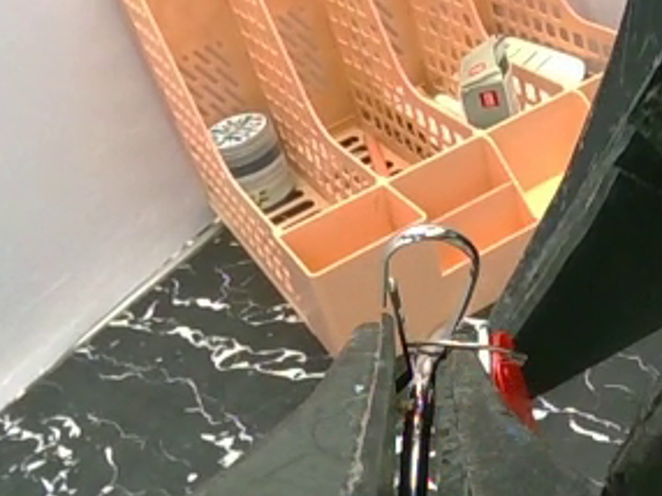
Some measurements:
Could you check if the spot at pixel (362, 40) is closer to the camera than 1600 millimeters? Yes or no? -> yes
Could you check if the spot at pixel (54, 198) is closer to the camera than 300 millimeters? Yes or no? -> no
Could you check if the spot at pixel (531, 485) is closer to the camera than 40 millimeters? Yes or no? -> no
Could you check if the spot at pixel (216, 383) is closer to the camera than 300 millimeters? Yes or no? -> no
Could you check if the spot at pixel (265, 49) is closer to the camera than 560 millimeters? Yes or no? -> no
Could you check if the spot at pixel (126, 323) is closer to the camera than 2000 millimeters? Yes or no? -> yes
